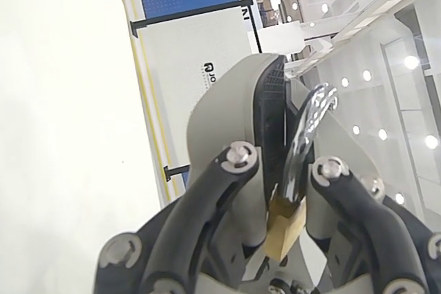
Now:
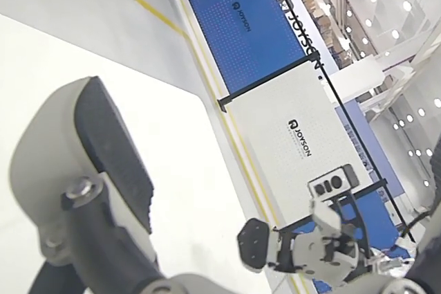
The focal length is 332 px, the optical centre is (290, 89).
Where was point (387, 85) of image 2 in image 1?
[304, 54]
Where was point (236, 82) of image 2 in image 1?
[156, 8]
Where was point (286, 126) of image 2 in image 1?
[201, 67]
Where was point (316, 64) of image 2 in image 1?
[245, 12]
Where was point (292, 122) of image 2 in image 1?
[208, 65]
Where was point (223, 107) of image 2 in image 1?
[135, 31]
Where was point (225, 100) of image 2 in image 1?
[139, 24]
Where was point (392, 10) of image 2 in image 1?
out of view
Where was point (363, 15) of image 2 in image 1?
out of view
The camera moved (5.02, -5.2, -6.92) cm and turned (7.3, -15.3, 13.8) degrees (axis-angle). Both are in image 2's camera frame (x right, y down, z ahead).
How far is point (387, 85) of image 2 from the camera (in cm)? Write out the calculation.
In image 1: (304, 54)
Lens distortion: small
With the camera's turn undone = (304, 54) rotated by (-7.3, 15.3, -13.8) degrees = (391, 82)
Disparity in x = 391 − 387 = 4 px, too small to triangulate
Depth ≈ 698.9 cm
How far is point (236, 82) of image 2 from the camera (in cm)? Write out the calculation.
In image 1: (156, 8)
Lens distortion: small
With the camera's turn undone = (156, 8) rotated by (-7.3, 15.3, -13.8) degrees = (243, 77)
Disparity in x = 243 − 236 = 7 px, too small to triangulate
Depth ≈ 355.3 cm
